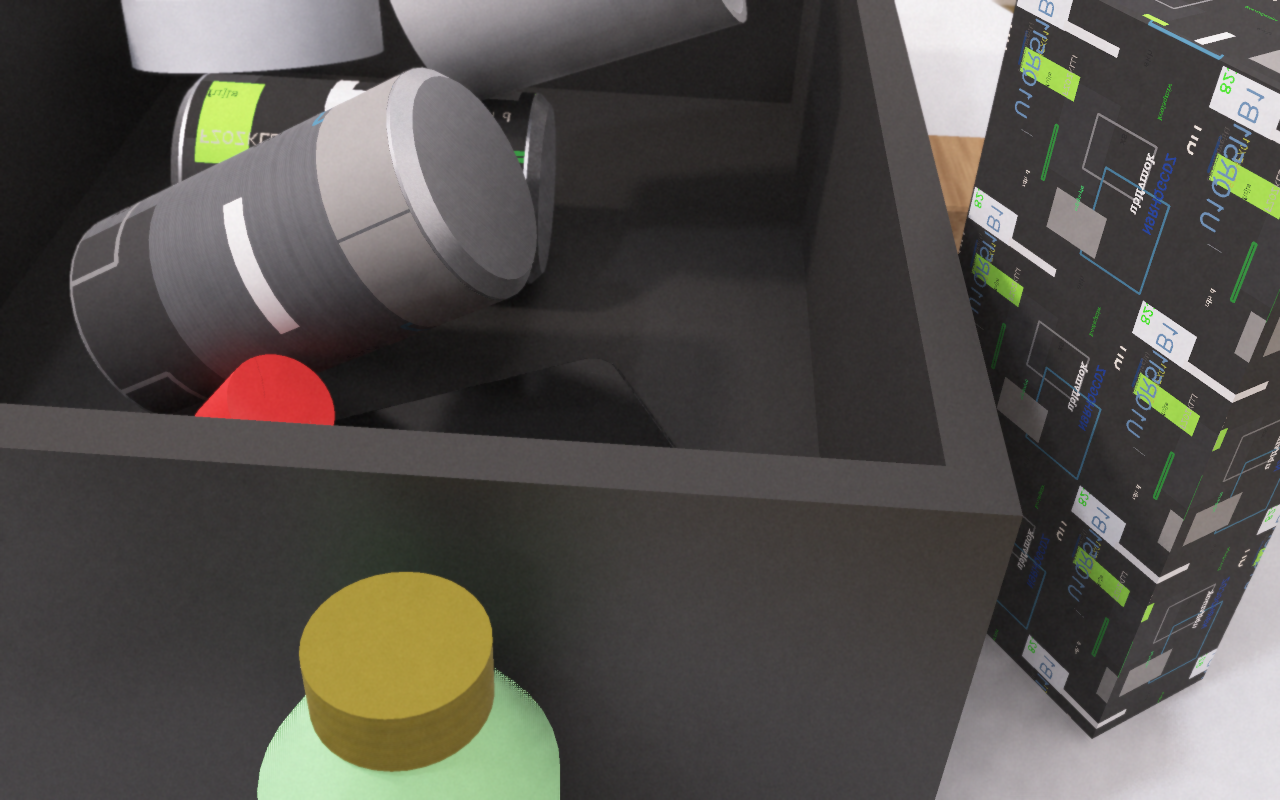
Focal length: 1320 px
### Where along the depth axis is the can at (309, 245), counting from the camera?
about 13 inches

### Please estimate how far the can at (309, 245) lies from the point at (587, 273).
about 6 inches

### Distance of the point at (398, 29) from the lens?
about 23 inches

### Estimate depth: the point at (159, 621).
about 10 inches

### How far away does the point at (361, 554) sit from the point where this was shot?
about 9 inches

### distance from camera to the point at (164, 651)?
about 10 inches

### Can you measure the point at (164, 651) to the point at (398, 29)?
about 15 inches

